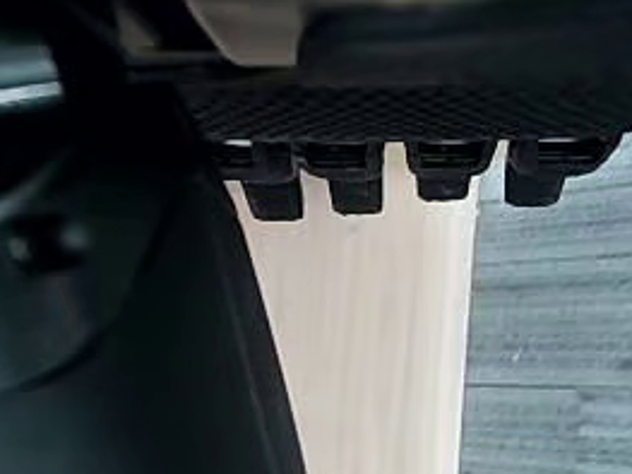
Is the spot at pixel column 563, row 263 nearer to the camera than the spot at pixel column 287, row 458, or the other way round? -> Weighing the spot at pixel column 287, row 458 against the spot at pixel column 563, row 263 for camera distance, the nearer is the spot at pixel column 287, row 458.
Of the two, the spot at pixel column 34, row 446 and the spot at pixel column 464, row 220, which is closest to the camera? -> In the comparison between the spot at pixel column 34, row 446 and the spot at pixel column 464, row 220, the closer to the camera is the spot at pixel column 34, row 446.
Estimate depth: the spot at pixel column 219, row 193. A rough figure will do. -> The range from the camera to the spot at pixel column 219, row 193 is 7 cm.
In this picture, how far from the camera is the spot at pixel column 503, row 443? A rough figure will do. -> The camera is separated from the spot at pixel column 503, row 443 by 63 cm.
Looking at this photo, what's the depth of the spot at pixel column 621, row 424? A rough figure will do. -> The range from the camera to the spot at pixel column 621, row 424 is 57 cm.
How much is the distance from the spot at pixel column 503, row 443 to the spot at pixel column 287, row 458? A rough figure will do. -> The spot at pixel column 503, row 443 and the spot at pixel column 287, row 458 sit about 61 cm from each other.
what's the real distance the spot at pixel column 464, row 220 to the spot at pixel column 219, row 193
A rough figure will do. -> Going straight from the spot at pixel column 464, row 220 to the spot at pixel column 219, row 193 covers 65 cm.
